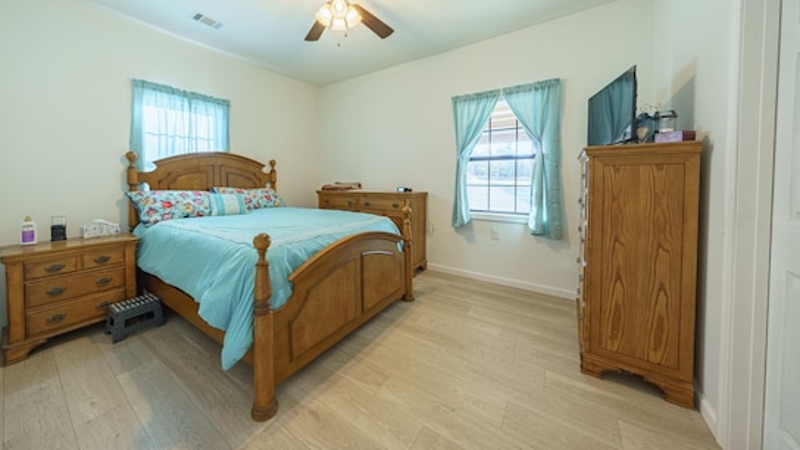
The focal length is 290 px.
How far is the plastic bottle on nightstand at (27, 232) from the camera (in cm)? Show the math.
Edge pixels: (28, 215), (28, 244)
Actual size ≈ 20.9 cm
Size in the image = 244 − 215 = 29 px
Depth = focal length × actual size ÷ size in the image = 290 × 20.9 ÷ 29 = 209.0 cm
